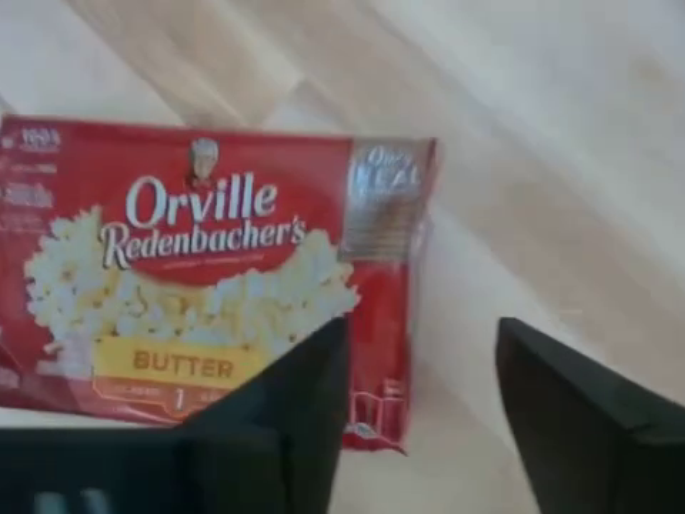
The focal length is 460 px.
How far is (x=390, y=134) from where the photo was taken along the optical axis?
0.167 meters

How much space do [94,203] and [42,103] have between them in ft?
0.190

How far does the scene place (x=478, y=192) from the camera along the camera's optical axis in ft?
0.528

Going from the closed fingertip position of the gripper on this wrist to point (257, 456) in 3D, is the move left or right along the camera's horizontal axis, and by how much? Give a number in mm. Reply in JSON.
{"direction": "left", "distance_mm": 30}

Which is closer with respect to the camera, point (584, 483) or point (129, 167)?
point (584, 483)

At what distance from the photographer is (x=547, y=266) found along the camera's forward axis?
156mm

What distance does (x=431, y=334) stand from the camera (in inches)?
6.38

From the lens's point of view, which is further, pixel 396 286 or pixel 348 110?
pixel 348 110

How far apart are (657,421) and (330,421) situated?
0.051m

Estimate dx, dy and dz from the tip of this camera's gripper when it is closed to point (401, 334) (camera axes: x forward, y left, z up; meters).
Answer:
(0.039, 0.001, -0.006)

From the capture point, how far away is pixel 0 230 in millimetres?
174

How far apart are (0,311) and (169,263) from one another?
6.4cm

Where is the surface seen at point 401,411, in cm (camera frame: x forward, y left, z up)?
(14.6, -1.9, -5.0)

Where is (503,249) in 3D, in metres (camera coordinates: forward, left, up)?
(0.159, -0.057, 0.003)

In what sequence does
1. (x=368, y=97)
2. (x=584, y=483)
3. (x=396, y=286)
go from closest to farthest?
(x=584, y=483), (x=396, y=286), (x=368, y=97)

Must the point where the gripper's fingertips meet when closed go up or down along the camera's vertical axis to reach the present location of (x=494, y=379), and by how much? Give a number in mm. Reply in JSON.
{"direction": "down", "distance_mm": 24}

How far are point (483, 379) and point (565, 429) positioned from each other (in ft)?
0.300

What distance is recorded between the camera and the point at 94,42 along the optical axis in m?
0.190

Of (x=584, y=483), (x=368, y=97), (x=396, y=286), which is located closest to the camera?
(x=584, y=483)

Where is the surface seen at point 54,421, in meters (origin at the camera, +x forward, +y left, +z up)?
(0.183, 0.109, -0.063)

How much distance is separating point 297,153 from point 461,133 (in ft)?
0.194

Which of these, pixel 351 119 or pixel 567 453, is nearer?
pixel 567 453

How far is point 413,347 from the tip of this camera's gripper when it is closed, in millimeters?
56

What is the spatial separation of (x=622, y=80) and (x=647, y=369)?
10.1 centimetres

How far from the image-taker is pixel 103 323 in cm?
16.6

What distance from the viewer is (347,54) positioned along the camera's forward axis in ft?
0.563

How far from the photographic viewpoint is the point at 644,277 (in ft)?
0.490
